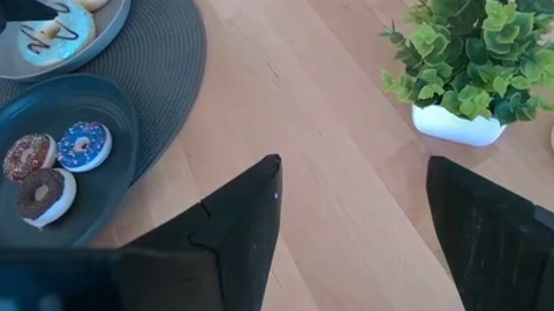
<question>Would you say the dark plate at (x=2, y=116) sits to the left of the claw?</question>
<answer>yes</answer>
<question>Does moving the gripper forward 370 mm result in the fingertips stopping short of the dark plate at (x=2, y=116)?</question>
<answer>no</answer>
